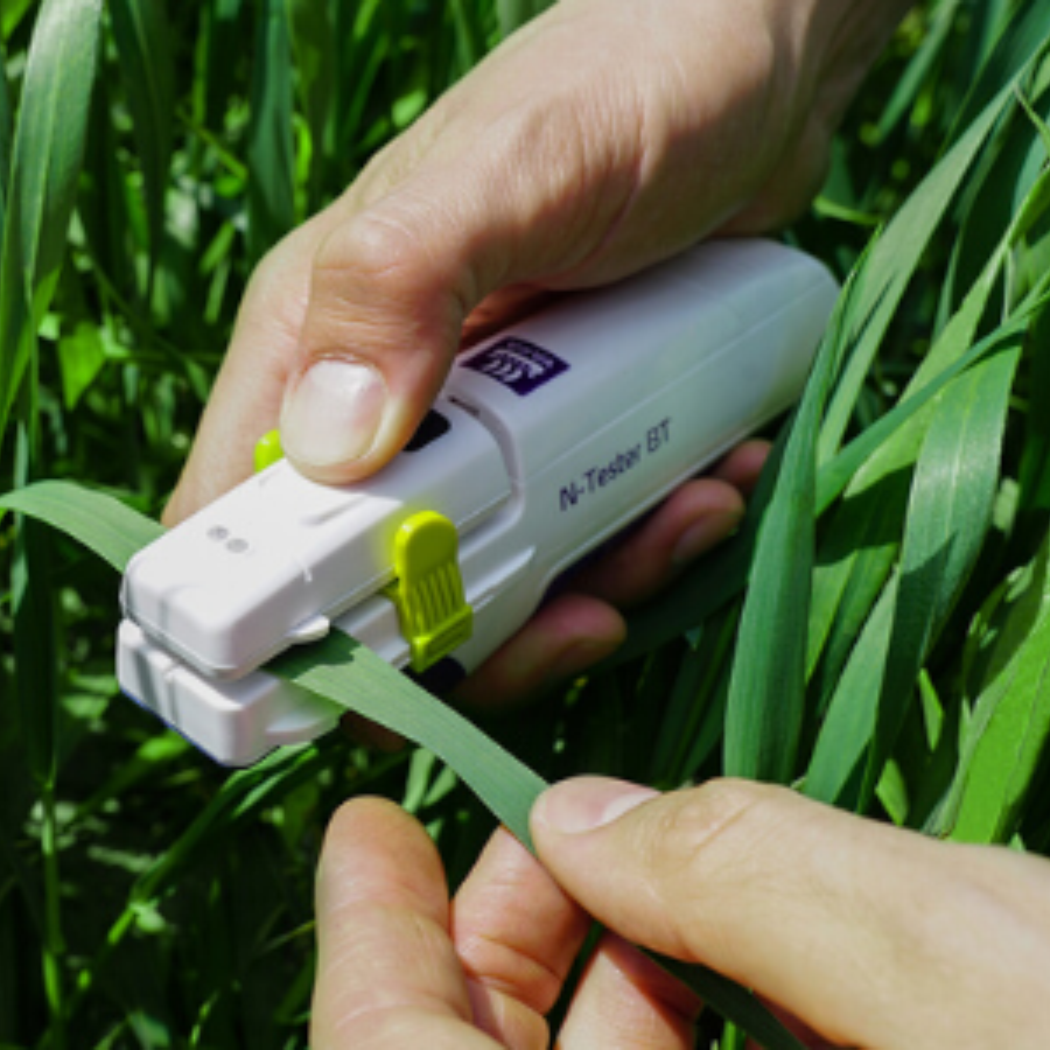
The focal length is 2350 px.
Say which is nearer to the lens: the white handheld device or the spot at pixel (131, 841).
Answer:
The white handheld device, I think.
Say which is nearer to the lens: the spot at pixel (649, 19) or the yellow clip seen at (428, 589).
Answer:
The yellow clip seen at (428, 589), I think.
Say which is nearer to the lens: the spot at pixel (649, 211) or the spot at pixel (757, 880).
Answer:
The spot at pixel (757, 880), I think.
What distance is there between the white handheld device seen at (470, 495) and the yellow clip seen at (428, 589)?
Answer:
Close to 0.024 m.
